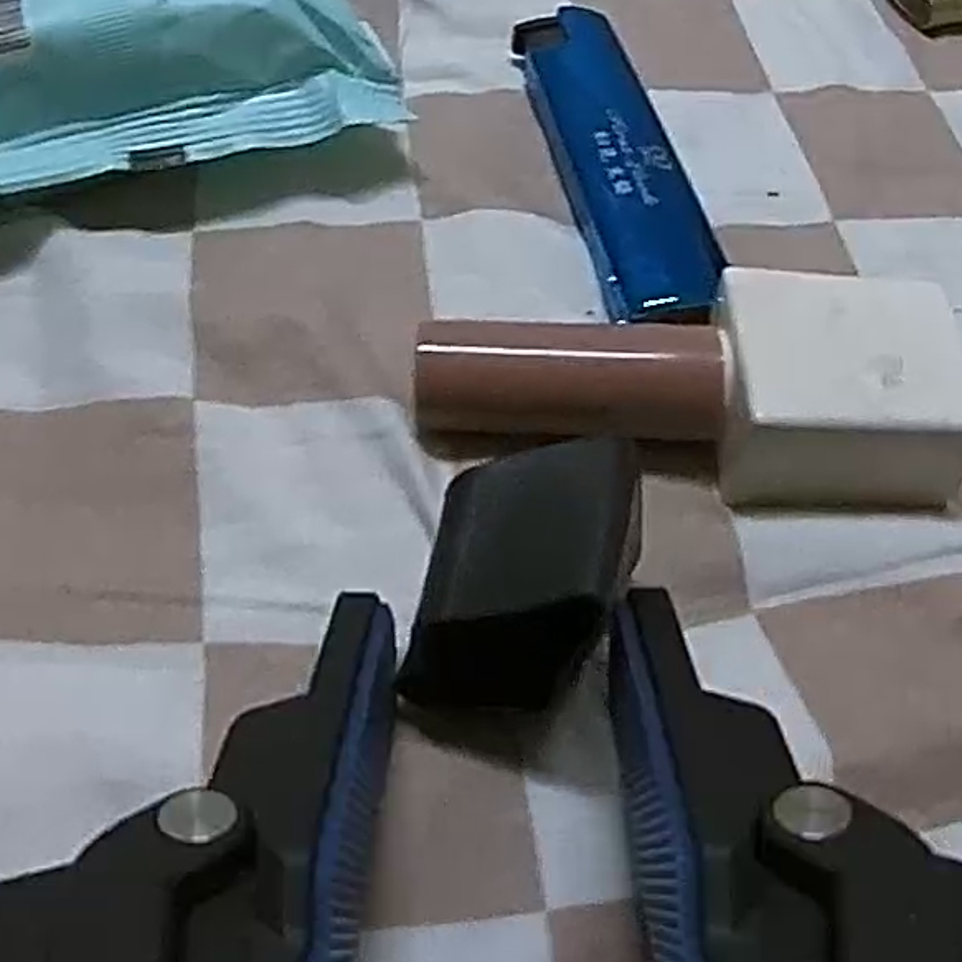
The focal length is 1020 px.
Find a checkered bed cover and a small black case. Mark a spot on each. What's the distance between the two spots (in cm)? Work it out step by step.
Checkered bed cover: at (108, 456), depth: about 14.2 cm
Small black case: at (518, 580), depth: about 10.9 cm
Offset across the image: about 6.0 cm
Depth offset = 14.2 - 10.9 = 3.3 cm
Total distance = sqrt(offset across the image^2 + depth offset^2) = sqrt(6.0^2 + 3.3^2) = 6.8 cm
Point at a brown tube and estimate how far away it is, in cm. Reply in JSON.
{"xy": [570, 381], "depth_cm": 14.1}
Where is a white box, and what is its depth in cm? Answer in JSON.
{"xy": [842, 414], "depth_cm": 13.4}
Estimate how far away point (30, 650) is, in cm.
12.3
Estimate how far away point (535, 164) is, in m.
0.18
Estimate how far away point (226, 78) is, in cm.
16.6
